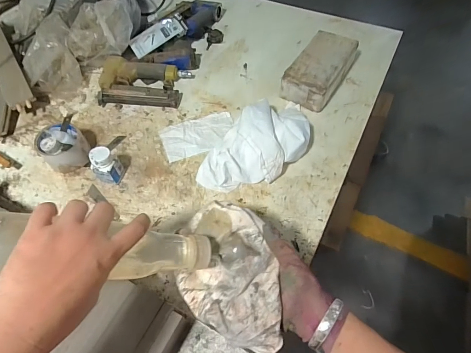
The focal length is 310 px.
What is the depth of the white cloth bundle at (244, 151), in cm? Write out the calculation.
Edges: (169, 162), (309, 122)
Real span ~ 28.3 cm
Span in the image = sqrt((309 - 169)**2 + (162 - 122)**2) = 146 px
Depth = focal length * real span / span in the image = 310 * 28.3 / 146 = 60.1 cm
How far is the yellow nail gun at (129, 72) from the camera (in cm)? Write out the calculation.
Edges: (99, 75), (194, 77)
Real span ~ 22.1 cm
Span in the image = sqrt((194 - 99)**2 + (77 - 75)**2) = 95 px
Depth = focal length * real span / span in the image = 310 * 22.1 / 95 = 72.1 cm
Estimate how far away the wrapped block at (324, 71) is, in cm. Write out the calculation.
Edges: (342, 35), (294, 103)
Real span ~ 18.8 cm
Span in the image = sqrt((342 - 294)**2 + (103 - 35)**2) = 83 px
Depth = focal length * real span / span in the image = 310 * 18.8 / 83 = 70.2 cm
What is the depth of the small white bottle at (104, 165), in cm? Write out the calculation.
Edges: (90, 150), (121, 181)
Real span ~ 8.0 cm
Span in the image = sqrt((121 - 90)**2 + (181 - 150)**2) = 44 px
Depth = focal length * real span / span in the image = 310 * 8.0 / 44 = 56.4 cm
